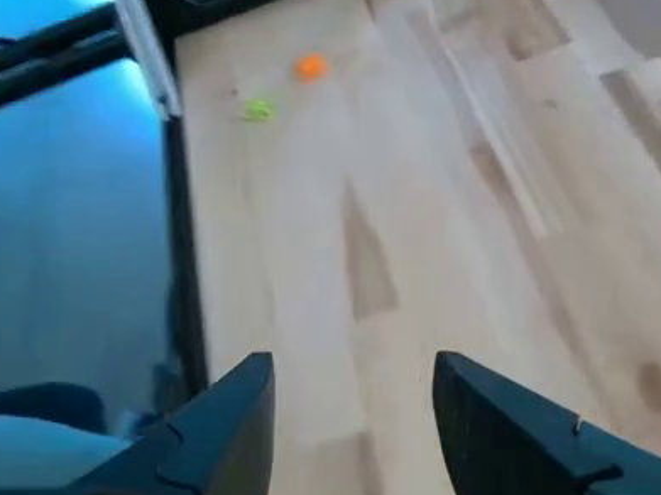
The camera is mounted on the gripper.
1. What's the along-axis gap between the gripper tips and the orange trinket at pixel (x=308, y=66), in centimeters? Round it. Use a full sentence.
For the fingertips to be even with the orange trinket at pixel (x=308, y=66), the arm must advance 42 centimeters.
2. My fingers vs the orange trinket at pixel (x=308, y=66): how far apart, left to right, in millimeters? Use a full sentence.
Lining my fingers up with the orange trinket at pixel (x=308, y=66) takes a sideways move of 14 millimeters left.
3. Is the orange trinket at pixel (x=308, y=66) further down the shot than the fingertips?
No.
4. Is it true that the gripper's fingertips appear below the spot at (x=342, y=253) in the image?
Yes.
